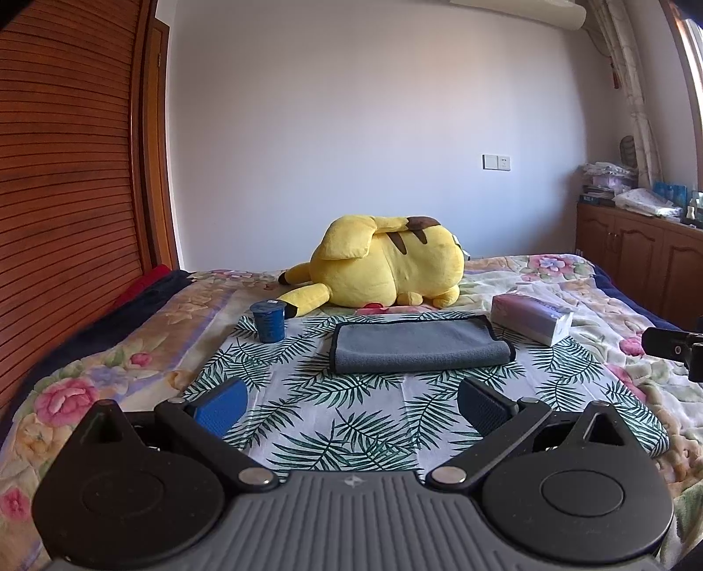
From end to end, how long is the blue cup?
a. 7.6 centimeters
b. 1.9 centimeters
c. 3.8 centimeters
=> a
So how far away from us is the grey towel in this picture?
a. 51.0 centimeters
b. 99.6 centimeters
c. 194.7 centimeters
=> a
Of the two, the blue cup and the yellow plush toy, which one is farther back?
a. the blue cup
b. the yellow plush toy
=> b
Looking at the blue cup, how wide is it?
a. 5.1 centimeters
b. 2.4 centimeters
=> a
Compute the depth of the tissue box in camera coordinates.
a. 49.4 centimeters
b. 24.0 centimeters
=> a
